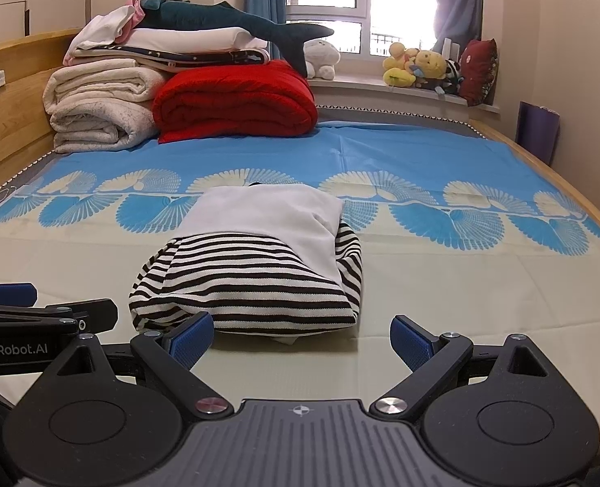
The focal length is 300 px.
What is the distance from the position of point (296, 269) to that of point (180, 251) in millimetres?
150

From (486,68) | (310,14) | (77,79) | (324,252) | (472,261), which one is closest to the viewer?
(324,252)

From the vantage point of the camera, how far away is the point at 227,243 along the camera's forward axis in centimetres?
35.9

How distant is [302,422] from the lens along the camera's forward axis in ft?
0.17

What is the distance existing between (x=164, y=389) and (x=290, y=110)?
965mm

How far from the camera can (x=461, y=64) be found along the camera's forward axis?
124.9 centimetres

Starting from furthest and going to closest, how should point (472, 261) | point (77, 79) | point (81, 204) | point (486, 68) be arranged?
point (486, 68)
point (77, 79)
point (81, 204)
point (472, 261)

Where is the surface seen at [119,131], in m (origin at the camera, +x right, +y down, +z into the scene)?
(-0.671, -0.418, 0.935)

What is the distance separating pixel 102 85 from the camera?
872 millimetres

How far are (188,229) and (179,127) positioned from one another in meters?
0.73

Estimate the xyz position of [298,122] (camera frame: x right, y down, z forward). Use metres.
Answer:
(-0.005, -0.396, 0.945)

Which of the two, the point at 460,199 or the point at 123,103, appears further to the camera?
the point at 123,103

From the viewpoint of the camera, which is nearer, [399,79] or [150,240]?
[150,240]

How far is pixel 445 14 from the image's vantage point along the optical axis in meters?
1.36

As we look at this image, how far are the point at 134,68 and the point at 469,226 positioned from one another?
3.847ft

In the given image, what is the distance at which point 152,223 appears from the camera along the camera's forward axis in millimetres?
548

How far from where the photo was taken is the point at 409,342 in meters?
0.11

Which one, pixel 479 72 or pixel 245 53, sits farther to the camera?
pixel 479 72

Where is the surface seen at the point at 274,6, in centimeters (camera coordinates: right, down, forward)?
(-16.8, -152.4, 151.8)

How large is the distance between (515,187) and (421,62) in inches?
35.96

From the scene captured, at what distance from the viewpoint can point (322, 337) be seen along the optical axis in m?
0.33

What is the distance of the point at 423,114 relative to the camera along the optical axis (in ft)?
4.30

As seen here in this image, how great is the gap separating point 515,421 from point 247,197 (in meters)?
0.44
